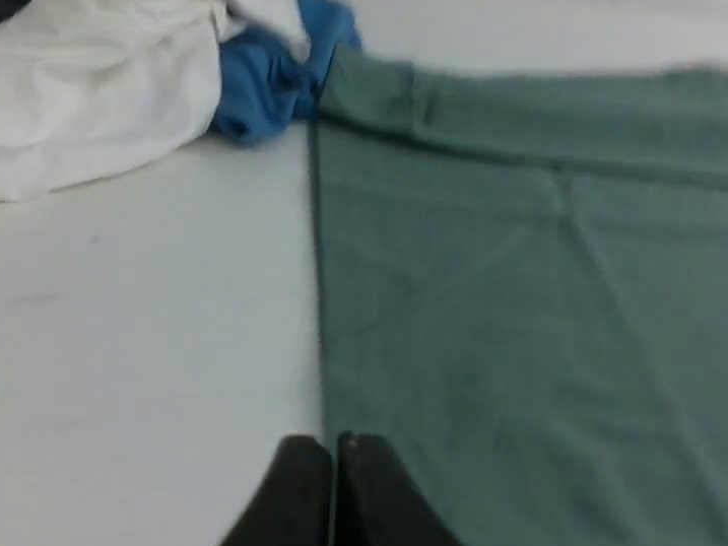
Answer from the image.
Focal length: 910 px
The spot at (x=656, y=97) is at a depth of 63.6 centimeters.
Seen from the camera, the spot at (x=135, y=322) lies at a depth of 37.0 centimeters.
The depth of the spot at (x=69, y=472) is 30.1 centimeters.
The distance between the camera and the spot at (x=412, y=186) comes out to 49.7 centimeters.
The camera sees the spot at (x=347, y=161) at a depth of 50.8 centimeters.
Relative to the camera, the spot at (x=261, y=395) sits at a depth of 34.9 centimeters.
The segment joining the spot at (x=135, y=322) and the spot at (x=656, y=97) has a length of 41.8 centimeters.
